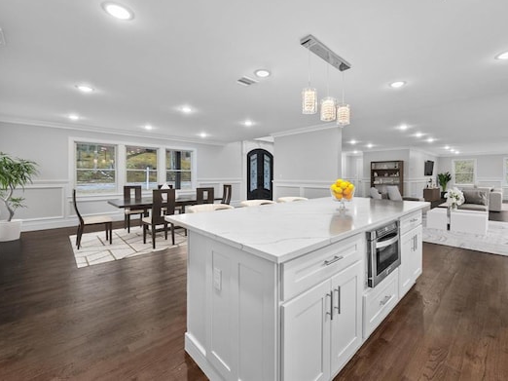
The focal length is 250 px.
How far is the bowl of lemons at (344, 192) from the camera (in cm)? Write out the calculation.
Edge pixels: (342, 178), (342, 210)
Physical size ~ 32.6 cm
Size in the image = 210 - 178 = 32 px
Depth = focal length * physical size / size in the image = 250 * 32.6 / 32 = 254.7 cm
